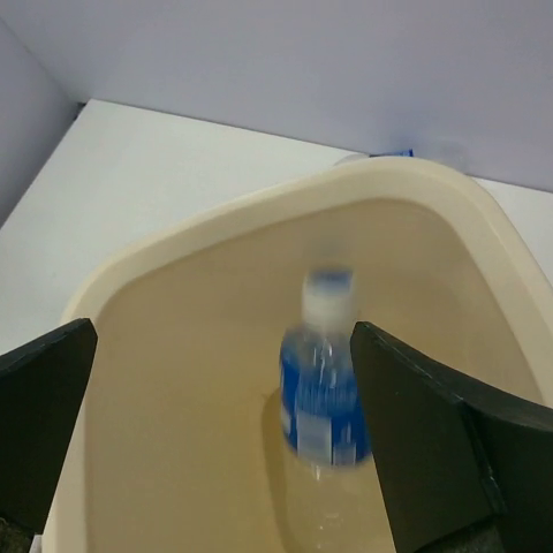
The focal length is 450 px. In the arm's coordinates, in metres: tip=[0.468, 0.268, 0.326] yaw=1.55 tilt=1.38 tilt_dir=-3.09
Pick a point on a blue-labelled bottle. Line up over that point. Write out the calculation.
Blue-labelled bottle: at (326, 381)
Where the gripper would land: (313, 411)
Offset right in the image ≈ 0.011 m
Offset up in the image ≈ 0.014 m
Image right, in the arm's axes = (cos(yaw), sin(yaw)) = (cos(1.55), sin(1.55)) = (0.021, 1.000)
Image up, in the arm's axes = (-sin(yaw), cos(yaw)) = (-1.000, 0.021)
Move = offset right * image right + offset up * image up = 0.011 * (0.021, 1.000) + 0.014 * (-1.000, 0.021) = (-0.014, 0.011) m
Goal = tip + move = (0.468, 0.268) + (-0.014, 0.011) = (0.454, 0.279) m
Distance to move = sqrt((-0.014)^2 + 0.011^2) = 0.018 m
Lined up to begin with (within 0.02 m)? 0.018 < 0.02, so yes
